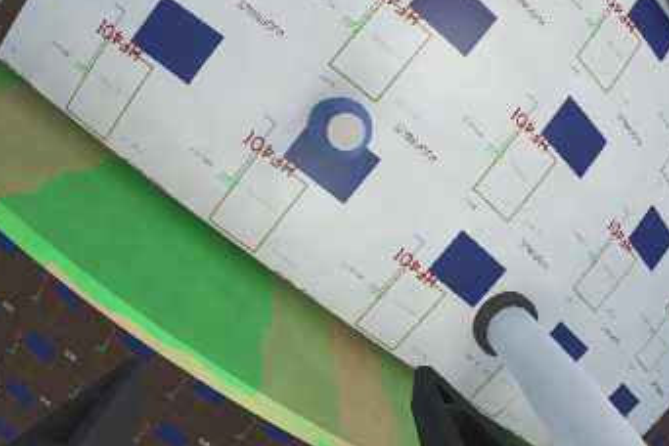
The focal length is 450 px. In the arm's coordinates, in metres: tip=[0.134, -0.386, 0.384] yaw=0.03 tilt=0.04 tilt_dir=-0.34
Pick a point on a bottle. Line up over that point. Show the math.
Bottle: at (339, 128)
Going straight down, the gripper lands at: (292, 170)
Offset right in the picture ≈ 0.039 m
Offset up in the picture ≈ 0.056 m
Picture right, in the arm's axes = (cos(yaw), sin(yaw)) = (cos(0.03), sin(0.03)) = (1.000, 0.030)
Picture up, in the arm's axes = (-sin(yaw), cos(yaw)) = (-0.030, 1.000)
Move = offset right * picture right + offset up * picture up = 0.039 * (1.000, 0.030) + 0.056 * (-0.030, 1.000) = (0.037, 0.057) m
Goal = tip + move = (0.134, -0.386) + (0.037, 0.057) = (0.171, -0.329) m
Distance to move = sqrt(0.037^2 + 0.057^2) = 0.068 m
Lined up before moving (within 0.02 m)? 0.068 >= 0.02, so no
